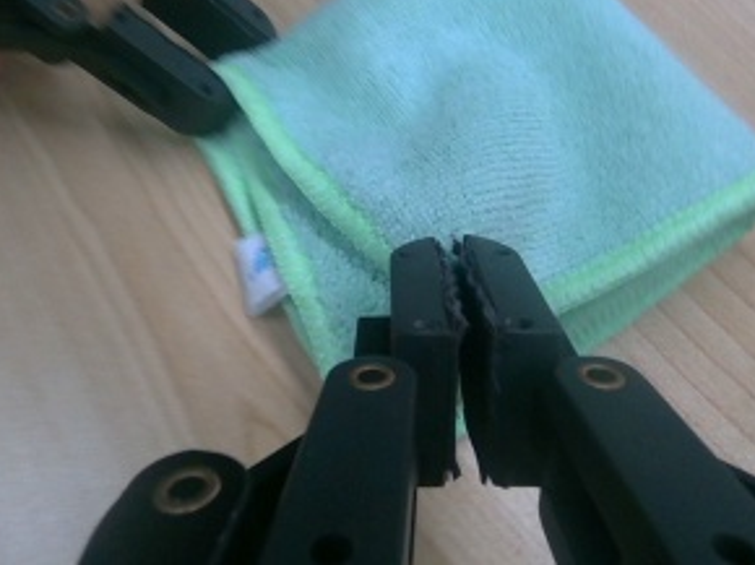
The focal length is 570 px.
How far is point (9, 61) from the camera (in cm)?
19.4
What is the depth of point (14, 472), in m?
0.132
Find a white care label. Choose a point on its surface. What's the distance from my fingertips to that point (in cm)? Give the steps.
Where the fingertips would meet: at (444, 285), depth ≈ 11.2 cm
White care label: at (264, 287), depth ≈ 14.2 cm
Ahead = object depth - fingertip depth = 14.2 - 11.2 = 3.0 cm
Right of the fingertips ≈ -4.3 cm
Down from the fingertips ≈ 0.2 cm
Straight-line distance = √(ahead² + right² + down²) = √(3.0² + (-4.3)² + 0.2²) = 5.2 cm
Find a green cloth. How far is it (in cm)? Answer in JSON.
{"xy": [472, 102], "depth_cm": 14.5}
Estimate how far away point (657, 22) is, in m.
0.198
